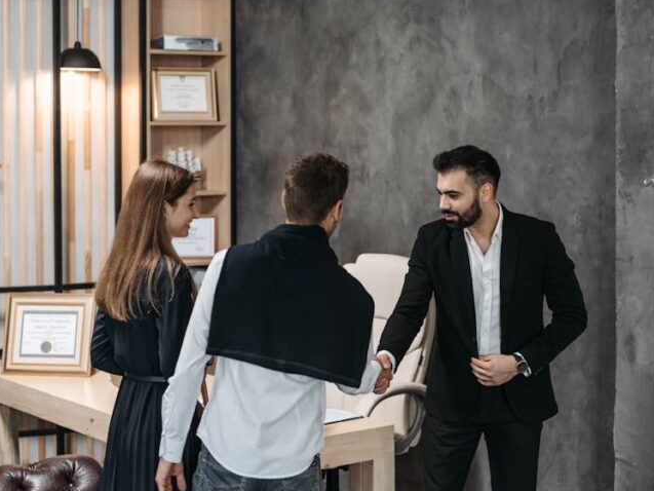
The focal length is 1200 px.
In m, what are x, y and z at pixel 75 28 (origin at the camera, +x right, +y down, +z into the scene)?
(-1.30, -1.12, 6.32)

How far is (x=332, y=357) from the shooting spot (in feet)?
9.22

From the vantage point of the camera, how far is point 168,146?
6615 mm

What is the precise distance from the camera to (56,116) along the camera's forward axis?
6195mm

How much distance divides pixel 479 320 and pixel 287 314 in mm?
1089

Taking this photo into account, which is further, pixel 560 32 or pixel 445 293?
pixel 560 32

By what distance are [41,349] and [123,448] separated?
1813 mm

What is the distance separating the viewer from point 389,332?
3.80m

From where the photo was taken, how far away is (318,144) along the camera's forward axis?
6.07 metres

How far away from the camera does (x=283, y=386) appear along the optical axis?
2.82m

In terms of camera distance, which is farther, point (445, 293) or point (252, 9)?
point (252, 9)

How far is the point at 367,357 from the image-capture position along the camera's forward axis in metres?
2.93

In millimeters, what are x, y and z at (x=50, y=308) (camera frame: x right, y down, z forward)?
(-1157, 266, 5097)

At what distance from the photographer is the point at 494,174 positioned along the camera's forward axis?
12.1 ft

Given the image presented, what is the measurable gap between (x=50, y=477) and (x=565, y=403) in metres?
2.32

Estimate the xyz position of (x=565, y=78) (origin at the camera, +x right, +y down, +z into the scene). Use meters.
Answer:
(0.91, -0.64, 4.57)

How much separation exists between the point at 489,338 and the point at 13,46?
3.48 m

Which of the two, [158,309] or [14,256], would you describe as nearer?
[158,309]

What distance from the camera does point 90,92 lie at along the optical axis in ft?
20.9

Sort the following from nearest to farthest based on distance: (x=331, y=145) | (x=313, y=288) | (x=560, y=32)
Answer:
1. (x=313, y=288)
2. (x=560, y=32)
3. (x=331, y=145)

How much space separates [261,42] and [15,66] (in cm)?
128

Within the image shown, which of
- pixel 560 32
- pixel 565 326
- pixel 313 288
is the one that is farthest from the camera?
pixel 560 32

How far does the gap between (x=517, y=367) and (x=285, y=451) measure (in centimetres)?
102
